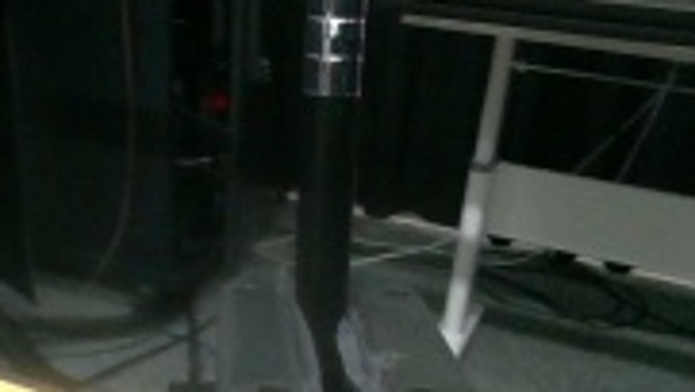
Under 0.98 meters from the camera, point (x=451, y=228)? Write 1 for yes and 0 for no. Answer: 0
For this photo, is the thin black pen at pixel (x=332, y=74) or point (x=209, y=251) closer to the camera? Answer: thin black pen at pixel (x=332, y=74)
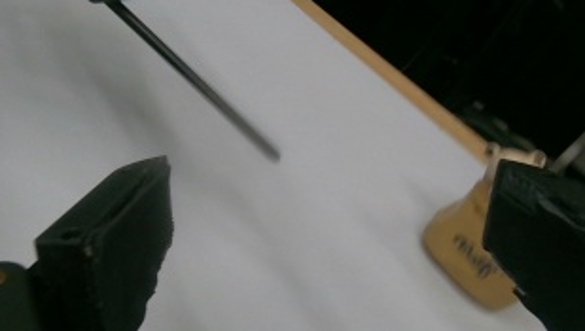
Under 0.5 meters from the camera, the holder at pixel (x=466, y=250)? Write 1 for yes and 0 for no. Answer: 1
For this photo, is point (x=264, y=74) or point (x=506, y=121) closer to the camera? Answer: point (x=264, y=74)
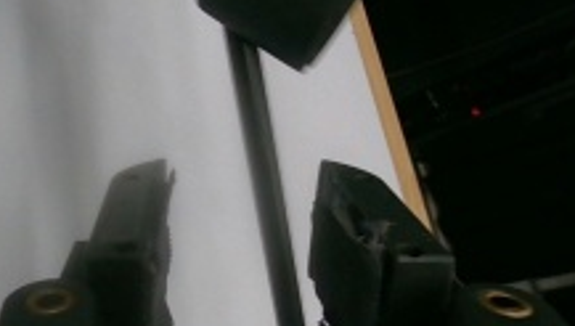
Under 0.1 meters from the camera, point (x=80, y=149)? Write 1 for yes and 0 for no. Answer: 0
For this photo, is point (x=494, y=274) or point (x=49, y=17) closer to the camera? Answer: point (x=49, y=17)
